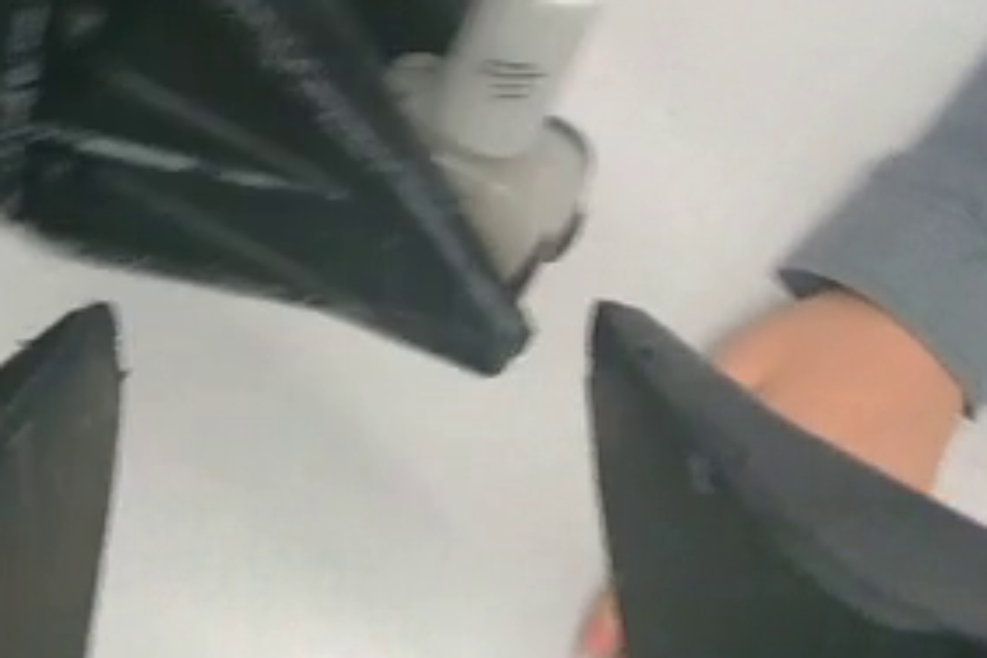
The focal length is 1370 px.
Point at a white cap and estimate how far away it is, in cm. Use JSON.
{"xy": [537, 8], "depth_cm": 17.1}
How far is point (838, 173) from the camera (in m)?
0.530
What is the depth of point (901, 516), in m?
0.089
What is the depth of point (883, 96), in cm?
54.6
